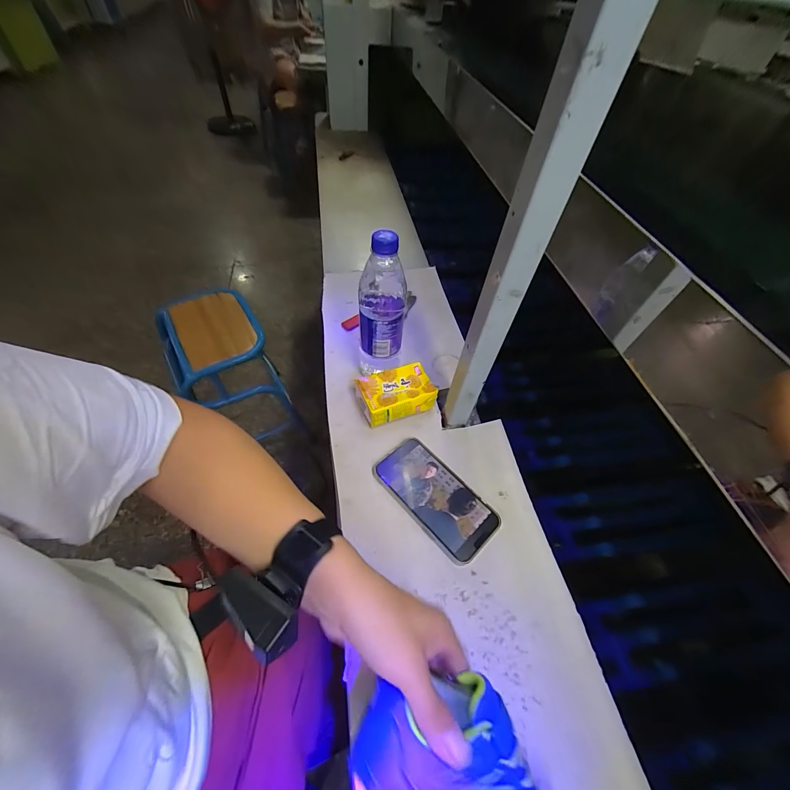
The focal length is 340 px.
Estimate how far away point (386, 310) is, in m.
0.45
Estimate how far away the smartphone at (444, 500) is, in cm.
44.3
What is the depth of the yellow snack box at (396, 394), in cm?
51.2
